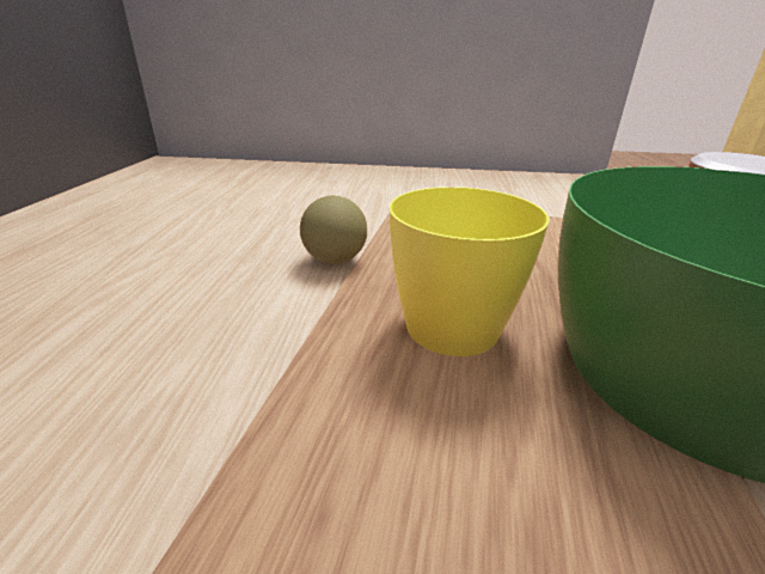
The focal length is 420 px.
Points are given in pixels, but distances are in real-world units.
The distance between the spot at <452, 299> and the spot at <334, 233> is 0.15 m.
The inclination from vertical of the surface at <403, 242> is 4 degrees.
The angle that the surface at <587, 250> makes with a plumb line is 3 degrees.
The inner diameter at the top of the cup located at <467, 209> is 0.10 m.
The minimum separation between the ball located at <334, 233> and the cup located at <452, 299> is 0.07 m.
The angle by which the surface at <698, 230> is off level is 79 degrees.
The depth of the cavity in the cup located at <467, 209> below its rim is 0.09 m.
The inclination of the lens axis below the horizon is 30 degrees.
